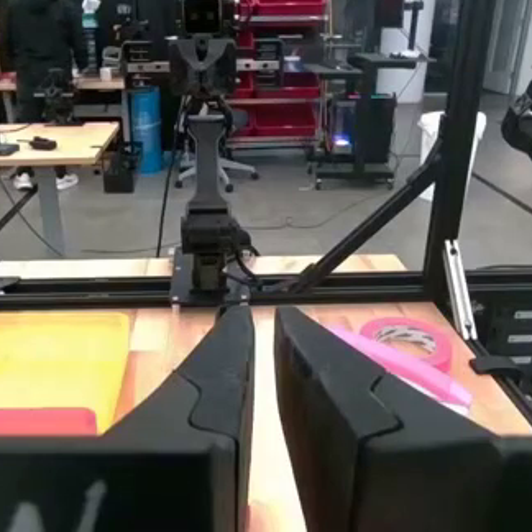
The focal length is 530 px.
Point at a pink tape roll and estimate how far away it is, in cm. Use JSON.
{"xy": [386, 329], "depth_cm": 76.4}
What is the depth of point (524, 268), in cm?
90.4
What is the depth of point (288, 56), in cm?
379.1
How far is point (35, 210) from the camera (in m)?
3.575
